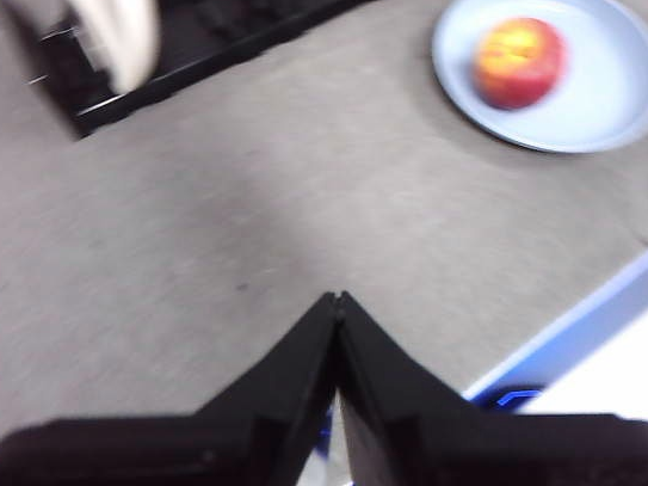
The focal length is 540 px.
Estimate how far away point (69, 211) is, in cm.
44.7
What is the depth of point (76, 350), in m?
0.40
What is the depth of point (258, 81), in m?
0.51
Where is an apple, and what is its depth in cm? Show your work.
Position in the image: (519, 61)
Edge pixels: (518, 18), (518, 109)
Size in pixels = 109 − 18 = 91 px
True size ≈ 7.5 cm
Depth = focal length × true size ÷ size in pixels = 540 × 7.5 ÷ 91 = 44.5 cm
